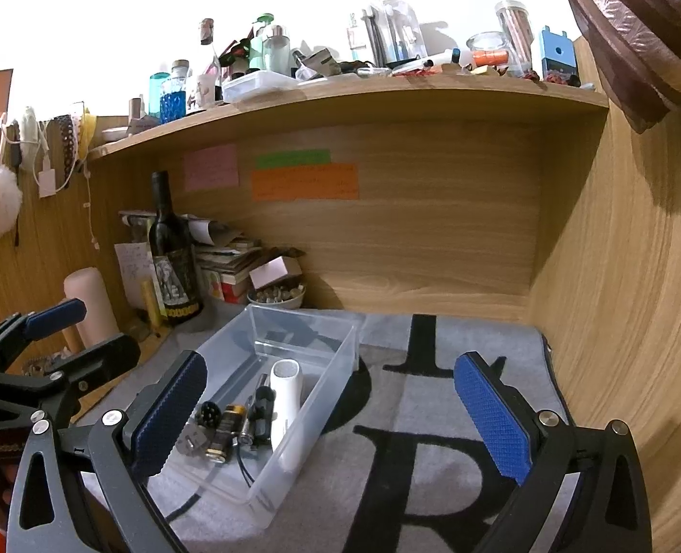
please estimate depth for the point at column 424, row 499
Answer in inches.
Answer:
Roughly 8.0 inches.
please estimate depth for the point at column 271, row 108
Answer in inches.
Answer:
Roughly 10.9 inches.
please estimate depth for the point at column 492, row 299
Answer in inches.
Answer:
Roughly 19.4 inches.
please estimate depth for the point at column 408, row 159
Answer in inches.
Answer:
Roughly 17.8 inches.
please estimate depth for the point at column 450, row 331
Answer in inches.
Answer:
Roughly 17.6 inches.
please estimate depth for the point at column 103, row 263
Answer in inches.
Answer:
Roughly 17.7 inches.
